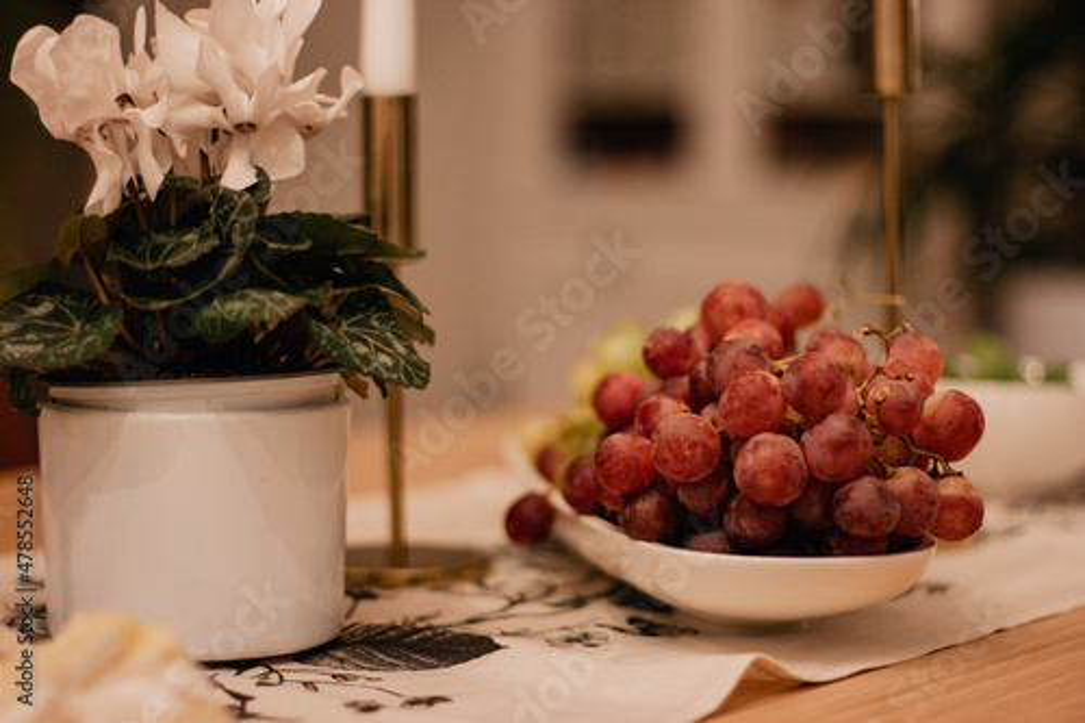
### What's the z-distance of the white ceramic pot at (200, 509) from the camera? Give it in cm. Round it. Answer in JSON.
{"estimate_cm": 61}

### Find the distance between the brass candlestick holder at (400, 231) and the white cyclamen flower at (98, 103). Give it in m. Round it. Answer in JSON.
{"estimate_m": 0.19}

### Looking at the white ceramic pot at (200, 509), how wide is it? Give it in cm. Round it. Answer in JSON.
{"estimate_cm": 10}

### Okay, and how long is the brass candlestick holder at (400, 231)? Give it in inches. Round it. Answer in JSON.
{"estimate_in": 8}

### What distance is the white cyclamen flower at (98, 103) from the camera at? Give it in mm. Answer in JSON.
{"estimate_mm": 599}

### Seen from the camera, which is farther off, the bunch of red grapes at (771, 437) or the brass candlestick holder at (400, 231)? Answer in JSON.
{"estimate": "brass candlestick holder"}

